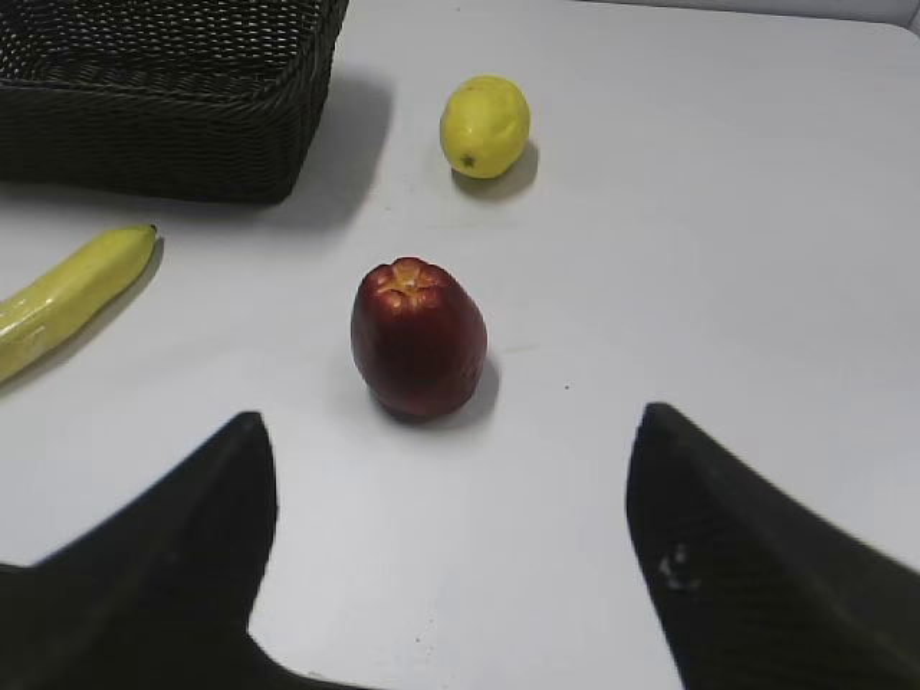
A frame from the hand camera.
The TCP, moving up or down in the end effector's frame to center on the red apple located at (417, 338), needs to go 7.6 cm down.
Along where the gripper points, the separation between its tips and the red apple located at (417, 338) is 20.6 cm.
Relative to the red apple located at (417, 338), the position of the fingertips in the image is lower.
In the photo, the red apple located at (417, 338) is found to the left of the gripper.
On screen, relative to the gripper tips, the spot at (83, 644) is lower.
